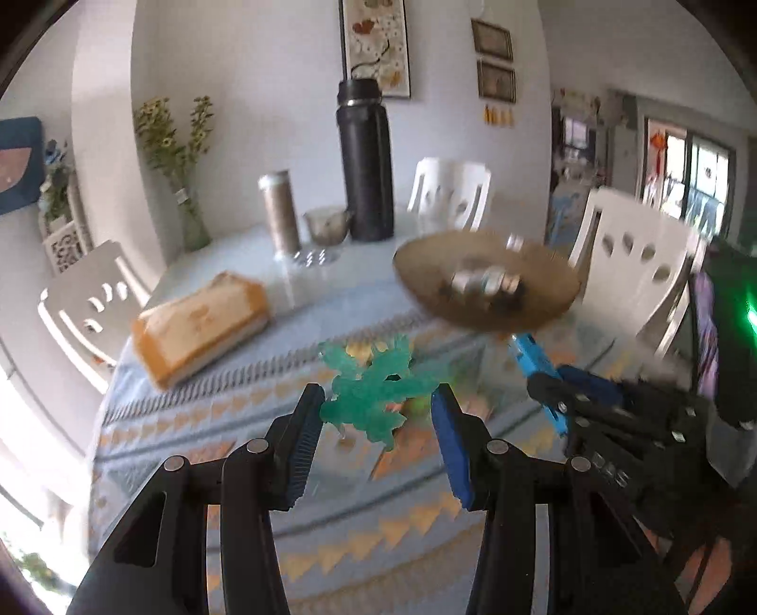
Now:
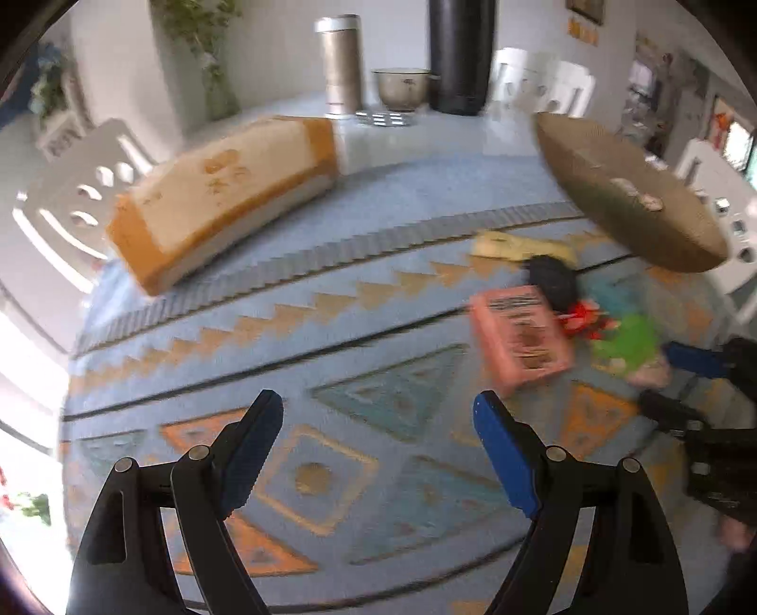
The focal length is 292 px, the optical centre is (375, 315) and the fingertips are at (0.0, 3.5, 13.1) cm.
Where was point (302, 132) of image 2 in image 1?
[245, 292]
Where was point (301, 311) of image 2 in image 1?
[245, 399]
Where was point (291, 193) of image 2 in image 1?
[240, 331]
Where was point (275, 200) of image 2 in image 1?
[232, 336]
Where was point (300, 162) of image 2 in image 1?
[244, 312]
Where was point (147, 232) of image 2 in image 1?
[160, 352]
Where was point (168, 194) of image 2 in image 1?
[171, 331]
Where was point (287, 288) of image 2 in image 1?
[239, 387]
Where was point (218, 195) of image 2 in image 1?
[199, 333]
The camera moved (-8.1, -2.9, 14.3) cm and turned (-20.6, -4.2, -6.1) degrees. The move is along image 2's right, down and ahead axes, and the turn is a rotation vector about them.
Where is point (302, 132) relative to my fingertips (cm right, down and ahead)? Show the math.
In image 1: (245, 292)
Lens distortion: too large to triangulate
Estimated depth ≈ 19.0 cm
Right of the camera ≈ -5.7 cm
Down from the camera ≈ -14.3 cm
Offset = (right, down, depth) − fingertips = (-5.7, -14.3, 19.0) − (0.0, 3.5, 13.1) = (-5.7, -17.8, 5.9) cm
If I closed now, would that point be between the fingertips? no
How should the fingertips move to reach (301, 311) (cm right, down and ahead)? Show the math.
In image 1: (245, 399)
Lens distortion: too large to triangulate
Estimated depth ≈ 17.4 cm
Right of the camera = (x − centre x) × depth / focal length = (301 − 375) × 17.4 / 292 = -4.4 cm
Down from the camera = (y − centre y) × depth / focal length = (311 − 315) × 17.4 / 292 = -0.2 cm
Offset = (right, down, depth) − fingertips = (-4.4, -0.2, 17.4) − (0.0, 3.5, 13.1) = (-4.4, -3.7, 4.3) cm
If I closed now, would that point be between the fingertips? no
